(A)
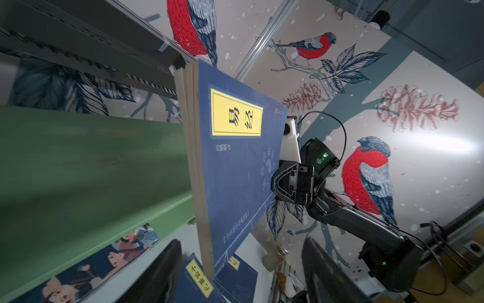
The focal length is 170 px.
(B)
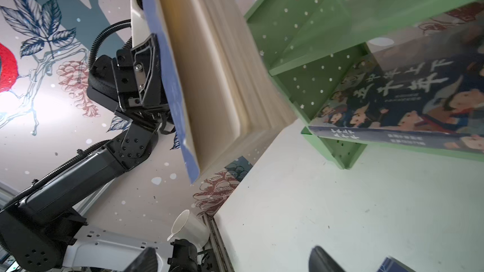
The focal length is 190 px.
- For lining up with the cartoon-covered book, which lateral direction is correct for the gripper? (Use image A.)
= left
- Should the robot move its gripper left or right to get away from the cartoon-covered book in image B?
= left
